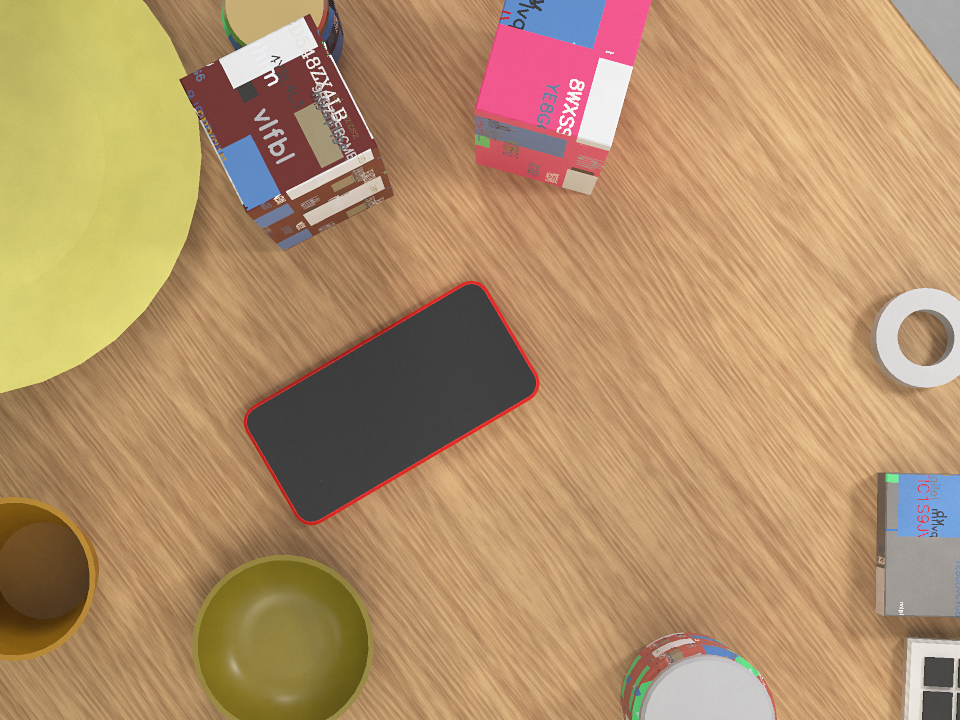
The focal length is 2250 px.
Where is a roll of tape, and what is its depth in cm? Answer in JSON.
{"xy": [889, 340], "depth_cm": 126.0}
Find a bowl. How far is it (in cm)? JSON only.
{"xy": [283, 641], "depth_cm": 126.8}
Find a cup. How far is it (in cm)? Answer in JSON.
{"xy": [41, 578], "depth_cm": 126.9}
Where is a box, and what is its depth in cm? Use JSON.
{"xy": [289, 134], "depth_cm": 107.7}
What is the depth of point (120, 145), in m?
1.28
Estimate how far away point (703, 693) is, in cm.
114.8
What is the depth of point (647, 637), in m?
1.27
